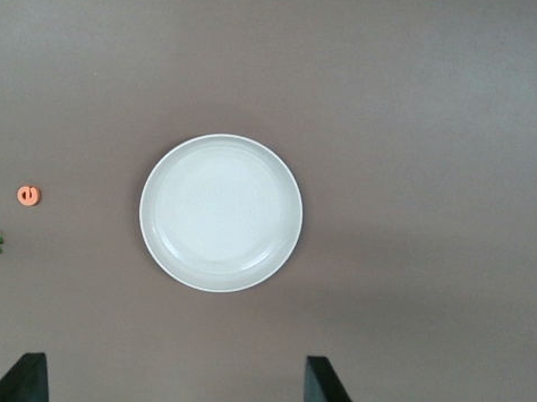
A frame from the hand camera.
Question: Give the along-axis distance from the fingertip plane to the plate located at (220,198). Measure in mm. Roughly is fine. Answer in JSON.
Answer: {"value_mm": 391}

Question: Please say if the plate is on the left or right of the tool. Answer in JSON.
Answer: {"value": "right"}

